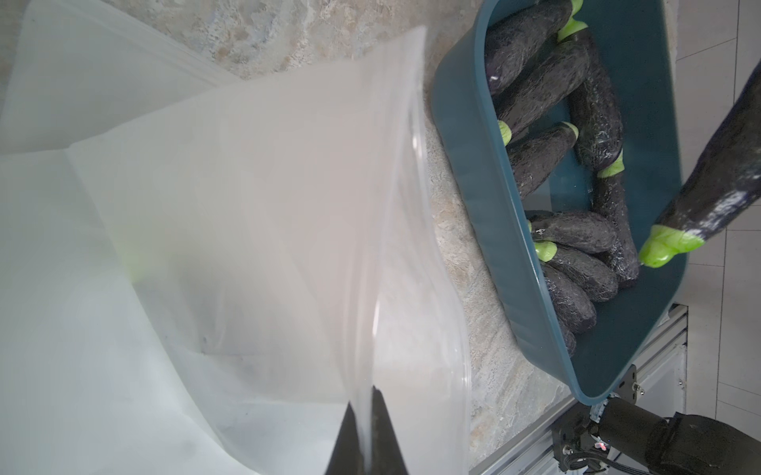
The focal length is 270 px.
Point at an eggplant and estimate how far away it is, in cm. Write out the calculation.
Position in the image: (580, 230)
Endpoints: (568, 245), (577, 211)
Span in the image = √((577 − 568)² + (245 − 211)²) = 35 px
Real span ≈ 3.6 cm
Depth = focal length × real span / span in the image = 270 × 3.6 / 35 = 27.8 cm
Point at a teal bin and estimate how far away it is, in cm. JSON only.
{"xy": [627, 27], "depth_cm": 26.8}
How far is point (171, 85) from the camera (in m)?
0.152
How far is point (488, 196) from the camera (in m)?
0.213
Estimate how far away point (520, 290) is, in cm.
23.7
